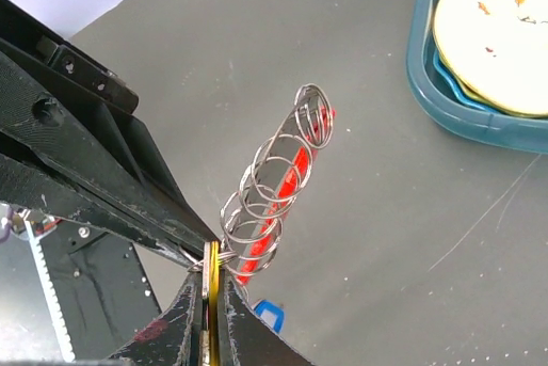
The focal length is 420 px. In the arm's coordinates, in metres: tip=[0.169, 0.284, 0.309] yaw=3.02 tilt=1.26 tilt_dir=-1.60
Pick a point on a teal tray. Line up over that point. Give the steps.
Teal tray: at (542, 136)
Going straight down, the gripper lands at: (301, 349)
Error right in the image ~ 0.215 m
Error up in the image ~ 0.154 m
Image right, in the arm's axes = (cos(yaw), sin(yaw)) = (cos(3.02), sin(3.02)) = (-0.993, 0.121)
Image up, in the arm's axes = (-sin(yaw), cos(yaw)) = (-0.121, -0.993)
Move = error right * image right + error up * image up = 0.215 * (-0.993, 0.121) + 0.154 * (-0.121, -0.993) = (-0.232, -0.127) m
New position = tip + move = (0.169, 0.284) + (-0.232, -0.127) = (-0.063, 0.157) m
Length of the move = sqrt((-0.232)**2 + (-0.127)**2) = 0.264 m
Lined up already (within 0.02 m)? 0.264 >= 0.02, so no
